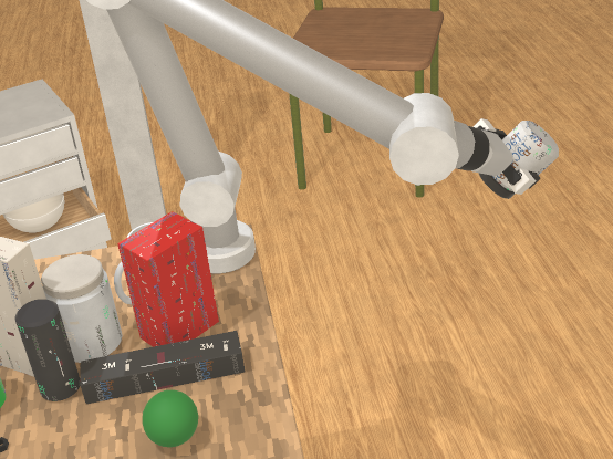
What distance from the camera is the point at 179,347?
113.9 centimetres

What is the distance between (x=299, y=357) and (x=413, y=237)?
58.3cm

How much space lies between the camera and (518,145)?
1191 millimetres

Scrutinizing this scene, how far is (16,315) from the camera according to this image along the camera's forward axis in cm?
106.6

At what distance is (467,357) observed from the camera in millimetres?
2124

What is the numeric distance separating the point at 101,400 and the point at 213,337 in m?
0.16

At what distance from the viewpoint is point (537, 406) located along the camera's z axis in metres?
1.98

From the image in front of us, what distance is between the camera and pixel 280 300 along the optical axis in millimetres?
2356

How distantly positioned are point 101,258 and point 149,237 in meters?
0.28

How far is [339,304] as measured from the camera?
232.2cm

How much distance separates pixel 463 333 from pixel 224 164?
110.8 centimetres

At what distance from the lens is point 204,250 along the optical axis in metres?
1.15

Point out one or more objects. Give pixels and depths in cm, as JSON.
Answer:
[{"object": "box", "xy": [2, 291], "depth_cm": 108.3}, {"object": "jar", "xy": [84, 305], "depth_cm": 112.3}, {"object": "ball", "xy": [169, 418], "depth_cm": 100.9}, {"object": "can", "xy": [48, 350], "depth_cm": 107.2}]

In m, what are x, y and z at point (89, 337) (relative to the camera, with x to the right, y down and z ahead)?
(-0.288, 0.144, 1.151)

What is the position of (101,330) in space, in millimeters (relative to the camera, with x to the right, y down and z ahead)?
(-273, 134, 1156)
